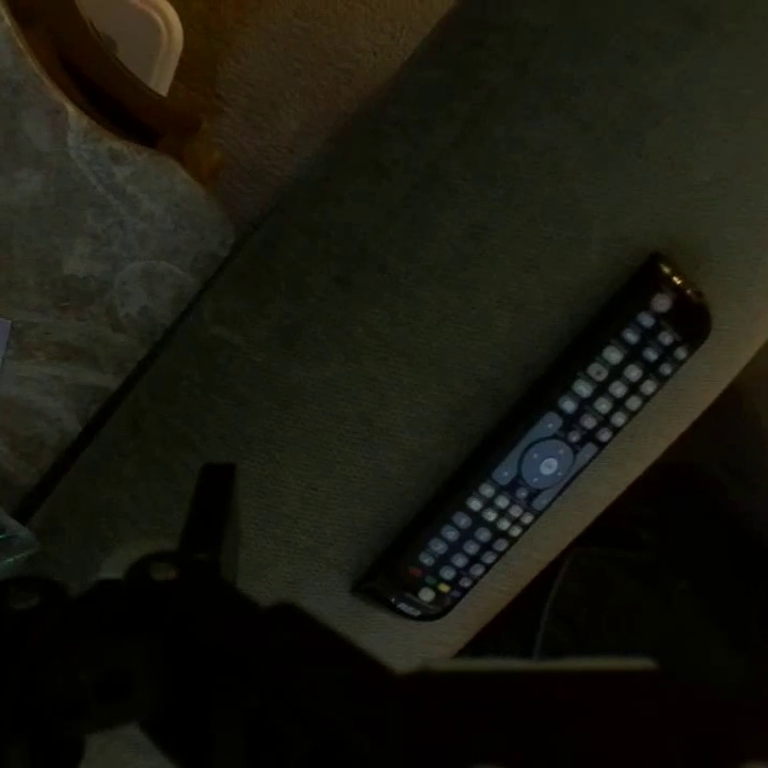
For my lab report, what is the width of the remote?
Approx. 4.5cm.
